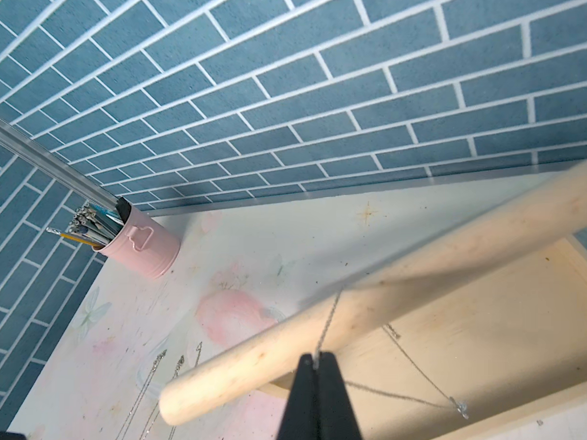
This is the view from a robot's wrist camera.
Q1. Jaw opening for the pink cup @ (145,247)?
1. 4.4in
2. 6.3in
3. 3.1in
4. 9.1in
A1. 1

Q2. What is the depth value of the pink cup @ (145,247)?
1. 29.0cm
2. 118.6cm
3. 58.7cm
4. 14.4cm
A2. 3

